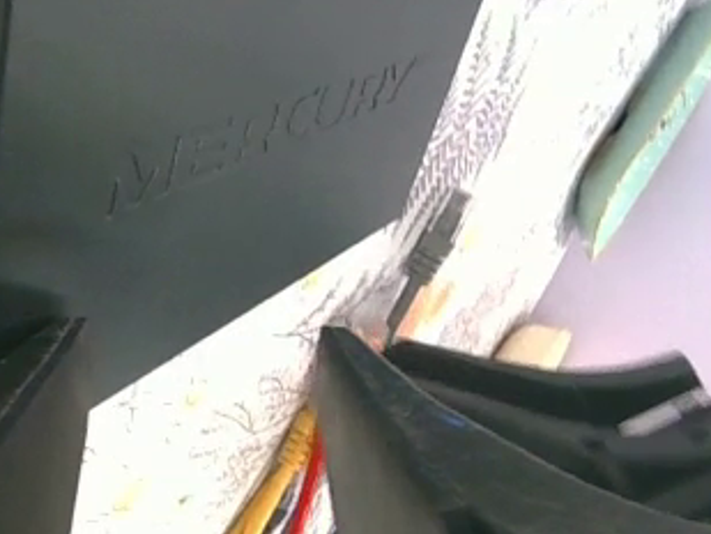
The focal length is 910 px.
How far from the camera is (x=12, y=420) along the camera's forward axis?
9.6cm

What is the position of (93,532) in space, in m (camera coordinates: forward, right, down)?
(0.256, -0.076, 0.077)

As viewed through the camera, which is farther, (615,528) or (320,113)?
(320,113)

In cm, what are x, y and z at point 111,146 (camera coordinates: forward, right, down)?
(13.1, -3.7, -1.8)

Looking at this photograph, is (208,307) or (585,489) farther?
(208,307)

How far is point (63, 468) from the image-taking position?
129 mm

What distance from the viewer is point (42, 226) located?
0.127m

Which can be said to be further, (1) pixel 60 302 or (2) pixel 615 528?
(1) pixel 60 302

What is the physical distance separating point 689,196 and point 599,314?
0.121 meters

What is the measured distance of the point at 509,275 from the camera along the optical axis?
2.044 feet

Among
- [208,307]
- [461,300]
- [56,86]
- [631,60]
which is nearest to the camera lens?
[56,86]

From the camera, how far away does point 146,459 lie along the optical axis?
0.262 metres

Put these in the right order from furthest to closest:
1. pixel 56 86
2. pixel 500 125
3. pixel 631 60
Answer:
pixel 631 60, pixel 500 125, pixel 56 86

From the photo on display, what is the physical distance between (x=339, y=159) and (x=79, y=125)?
93 mm

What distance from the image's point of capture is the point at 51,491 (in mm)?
118

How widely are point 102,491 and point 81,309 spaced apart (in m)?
0.118

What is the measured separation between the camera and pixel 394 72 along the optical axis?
21.2 centimetres

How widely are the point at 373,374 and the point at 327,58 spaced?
8.2 cm

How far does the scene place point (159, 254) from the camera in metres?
0.160

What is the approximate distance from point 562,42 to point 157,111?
0.327m

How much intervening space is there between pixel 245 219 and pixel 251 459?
18.6 centimetres

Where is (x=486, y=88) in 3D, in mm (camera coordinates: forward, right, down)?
(366, 50, -70)

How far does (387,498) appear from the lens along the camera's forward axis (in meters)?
0.097
